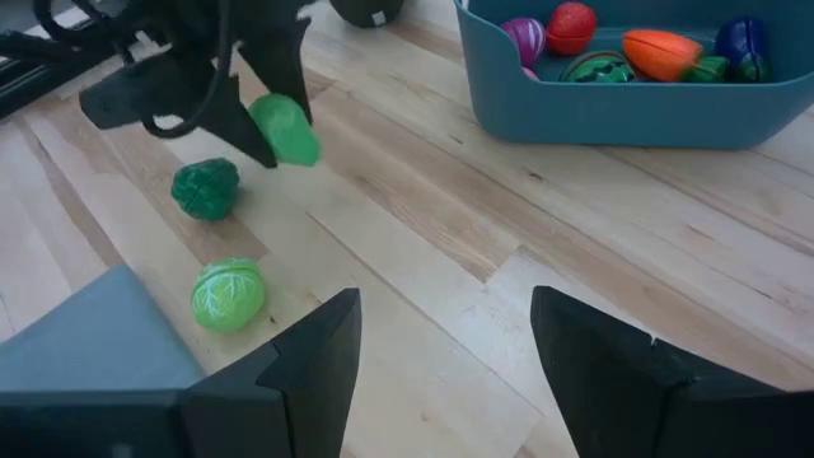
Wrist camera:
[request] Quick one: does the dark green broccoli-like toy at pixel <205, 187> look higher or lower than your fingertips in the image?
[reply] Higher.
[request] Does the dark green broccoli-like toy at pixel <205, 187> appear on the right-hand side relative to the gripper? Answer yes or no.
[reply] No.
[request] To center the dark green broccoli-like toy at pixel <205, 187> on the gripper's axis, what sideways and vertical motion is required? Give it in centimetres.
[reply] Left: 17.3 centimetres; down: 2.7 centimetres.
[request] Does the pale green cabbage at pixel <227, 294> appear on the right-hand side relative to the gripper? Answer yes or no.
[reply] No.
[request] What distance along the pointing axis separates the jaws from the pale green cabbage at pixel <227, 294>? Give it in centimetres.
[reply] Approx. 14.2 centimetres.
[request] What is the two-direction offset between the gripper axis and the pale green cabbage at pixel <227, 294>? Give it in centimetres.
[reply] Left: 13.0 centimetres; down: 7.8 centimetres.
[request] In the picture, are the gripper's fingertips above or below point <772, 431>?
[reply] Above.
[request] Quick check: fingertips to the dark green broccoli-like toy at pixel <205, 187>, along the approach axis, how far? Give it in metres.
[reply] Approx. 0.223 metres.
